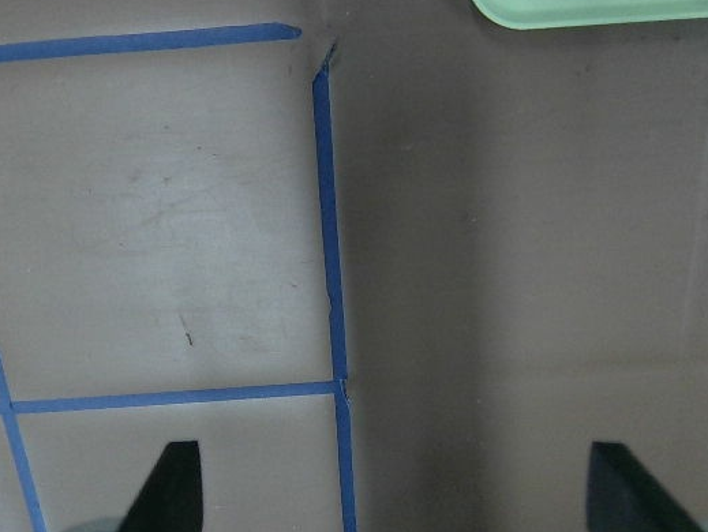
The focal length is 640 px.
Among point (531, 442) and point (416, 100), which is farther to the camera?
point (531, 442)

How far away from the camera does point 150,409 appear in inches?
18.25

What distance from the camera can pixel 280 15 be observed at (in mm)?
370

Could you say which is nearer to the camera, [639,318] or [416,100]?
[416,100]

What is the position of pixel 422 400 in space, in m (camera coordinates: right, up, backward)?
(0.049, -0.098, -0.468)

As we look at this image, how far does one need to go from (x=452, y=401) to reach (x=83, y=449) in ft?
0.91

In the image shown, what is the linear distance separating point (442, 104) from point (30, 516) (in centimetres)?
43.8

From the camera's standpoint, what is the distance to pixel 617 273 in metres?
0.44

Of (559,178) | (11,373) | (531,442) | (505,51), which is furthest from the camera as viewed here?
(531,442)

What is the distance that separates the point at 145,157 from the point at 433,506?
337 mm

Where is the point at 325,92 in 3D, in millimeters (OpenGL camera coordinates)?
(-18, 106, -387)

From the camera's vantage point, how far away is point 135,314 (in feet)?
1.43

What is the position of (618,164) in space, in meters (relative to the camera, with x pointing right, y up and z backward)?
(0.169, 0.065, -0.411)

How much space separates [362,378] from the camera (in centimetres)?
46.0

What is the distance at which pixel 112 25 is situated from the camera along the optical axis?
36.8 centimetres

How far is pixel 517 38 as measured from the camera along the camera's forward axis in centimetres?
38.1

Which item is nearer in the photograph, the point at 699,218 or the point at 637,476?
the point at 637,476

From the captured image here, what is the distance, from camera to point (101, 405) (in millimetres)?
461

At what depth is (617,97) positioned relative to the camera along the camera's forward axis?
1.297 ft

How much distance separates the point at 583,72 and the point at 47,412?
1.421 ft

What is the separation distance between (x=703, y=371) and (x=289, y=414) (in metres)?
0.30

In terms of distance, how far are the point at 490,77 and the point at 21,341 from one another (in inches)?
14.22

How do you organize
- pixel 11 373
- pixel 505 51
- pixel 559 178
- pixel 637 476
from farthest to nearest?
pixel 11 373
pixel 559 178
pixel 505 51
pixel 637 476
